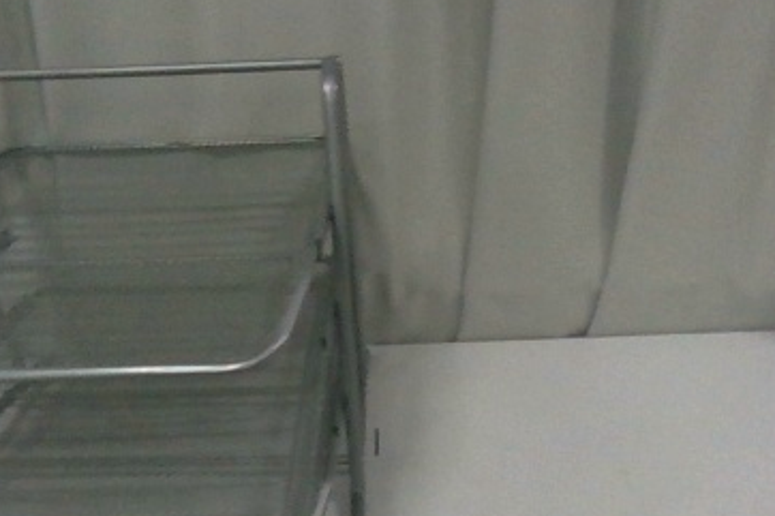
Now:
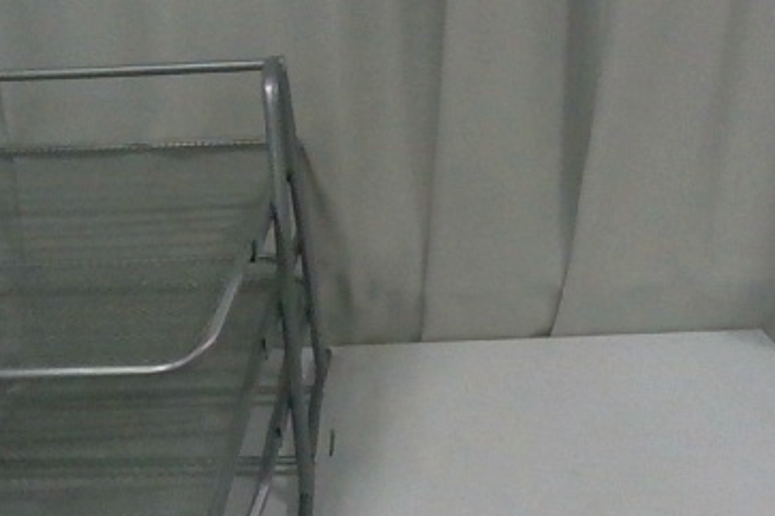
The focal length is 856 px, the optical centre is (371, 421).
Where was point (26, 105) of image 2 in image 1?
[70, 104]
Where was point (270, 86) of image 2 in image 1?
[329, 85]
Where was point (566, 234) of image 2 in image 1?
[607, 234]
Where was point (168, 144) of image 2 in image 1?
[211, 143]
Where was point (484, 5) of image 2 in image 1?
[532, 4]
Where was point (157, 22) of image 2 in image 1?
[204, 20]
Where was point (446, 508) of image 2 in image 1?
[496, 508]
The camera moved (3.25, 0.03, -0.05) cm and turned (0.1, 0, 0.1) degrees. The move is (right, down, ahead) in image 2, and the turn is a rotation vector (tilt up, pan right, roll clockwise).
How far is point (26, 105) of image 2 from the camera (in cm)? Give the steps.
In image 1: (70, 104)
Lens distortion: small
Corrected for the turn = (70, 104) rotated by (-0.1, 0, -0.1) degrees = (70, 106)
Disparity in x = 70 − 26 = 44 px
Pixels from centre = 70 − 371 = -301 px
Depth = (focal length × move right − pixels from centre × move ahead) / disparity = (856 × 3.25 − (-301) × (-0.05)) / 44 = (2782 − 15.05) / 44 = 2766.95 / 44 = 62.9 cm
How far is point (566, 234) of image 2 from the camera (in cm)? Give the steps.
In image 1: (607, 234)
Lens distortion: small
Corrected for the turn = (607, 234) rotated by (-0.1, 0, -0.1) degrees = (607, 235)
Disparity in x = 607 − 566 = 41 px
Pixels from centre = 607 − 371 = 236 px
Depth = (focal length × move right − pixels from centre × move ahead) / disparity = (856 × 3.25 − 236 × (-0.05)) / 41 = (2782 − (-11.8)) / 41 = 2793.8 / 41 = 68.1 cm
